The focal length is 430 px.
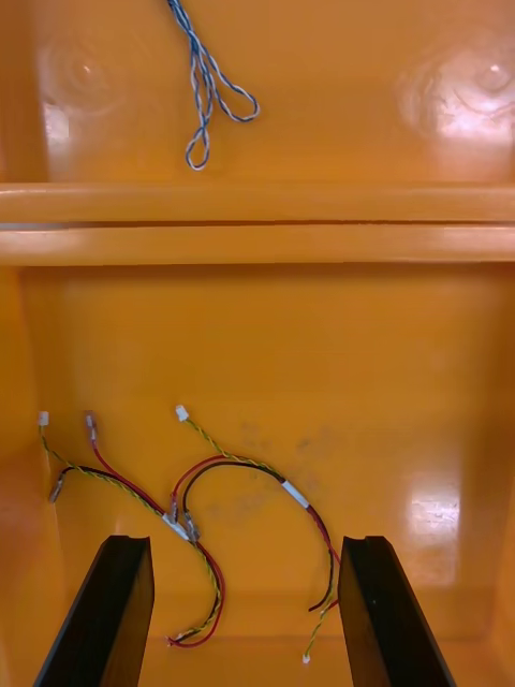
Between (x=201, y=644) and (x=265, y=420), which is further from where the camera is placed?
(x=201, y=644)

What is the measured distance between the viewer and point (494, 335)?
0.249 metres

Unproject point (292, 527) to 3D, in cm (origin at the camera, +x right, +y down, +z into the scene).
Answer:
(2.9, 12.2, 27.9)

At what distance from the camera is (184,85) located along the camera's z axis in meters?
0.212

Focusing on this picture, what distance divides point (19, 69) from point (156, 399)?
187 millimetres

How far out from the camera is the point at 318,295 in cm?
24.1

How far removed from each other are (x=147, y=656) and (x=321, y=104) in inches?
14.42

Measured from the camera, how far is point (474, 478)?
27.2 centimetres

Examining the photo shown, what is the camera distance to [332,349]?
0.249 metres

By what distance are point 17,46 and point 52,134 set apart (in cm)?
4.2

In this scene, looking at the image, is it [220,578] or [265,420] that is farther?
[220,578]

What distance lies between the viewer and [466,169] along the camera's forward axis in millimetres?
225

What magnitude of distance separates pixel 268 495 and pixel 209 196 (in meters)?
0.190

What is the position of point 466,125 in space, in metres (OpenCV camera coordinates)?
(0.114, -0.114, 0.219)

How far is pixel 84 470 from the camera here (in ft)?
0.873

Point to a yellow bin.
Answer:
[259,322]

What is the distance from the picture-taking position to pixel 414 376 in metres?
0.254

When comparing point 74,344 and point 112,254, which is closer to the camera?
point 112,254
